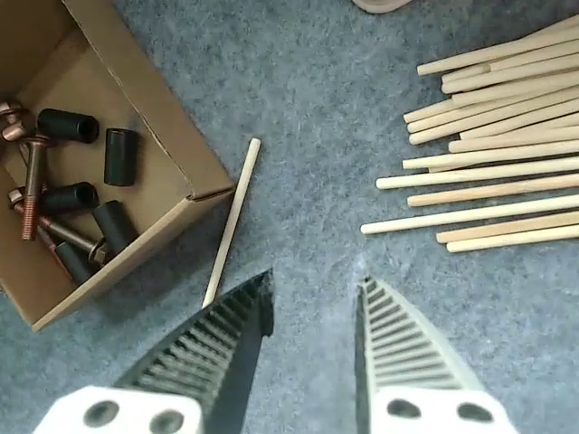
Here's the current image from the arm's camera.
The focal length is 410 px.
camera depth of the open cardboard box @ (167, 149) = 20.6 cm.
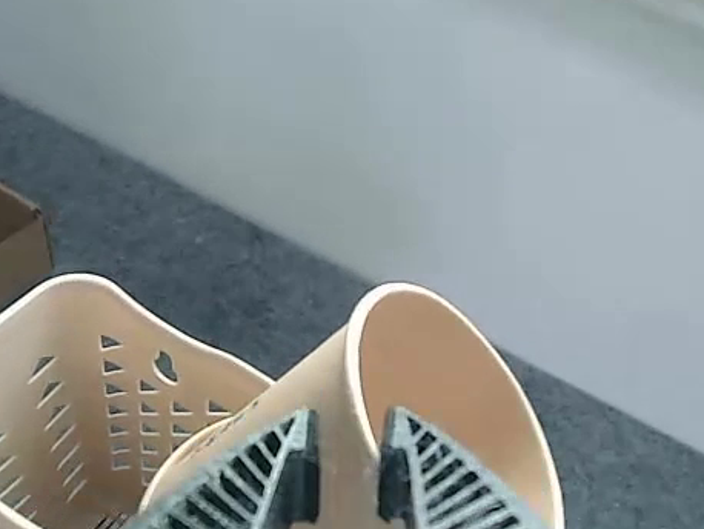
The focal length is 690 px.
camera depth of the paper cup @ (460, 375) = 18.2 cm.
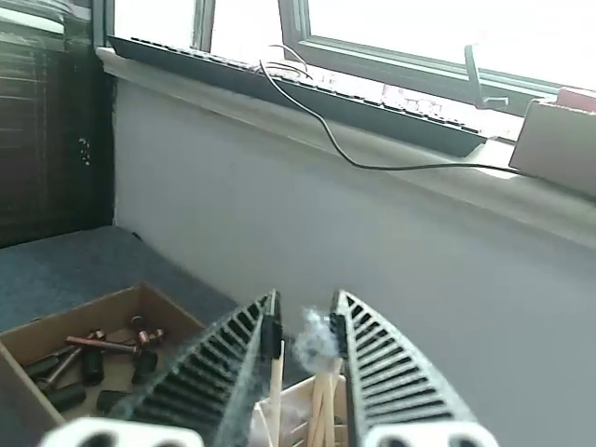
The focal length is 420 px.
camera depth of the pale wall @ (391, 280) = 43.0 cm.
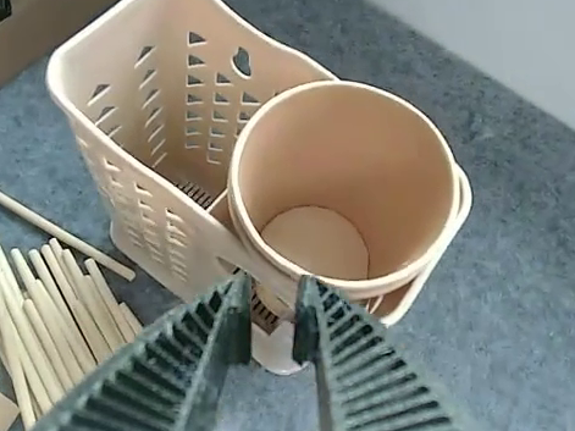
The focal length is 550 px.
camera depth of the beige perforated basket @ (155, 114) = 28.3 cm.
